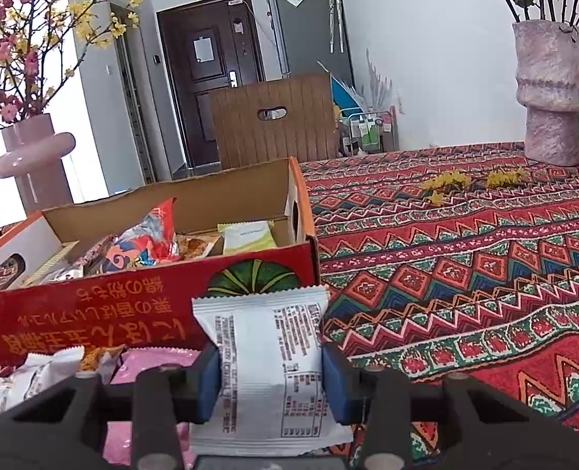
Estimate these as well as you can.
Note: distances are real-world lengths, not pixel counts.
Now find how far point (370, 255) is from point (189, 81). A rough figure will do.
468 cm
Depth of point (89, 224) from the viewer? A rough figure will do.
43 cm
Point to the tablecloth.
(505, 280)
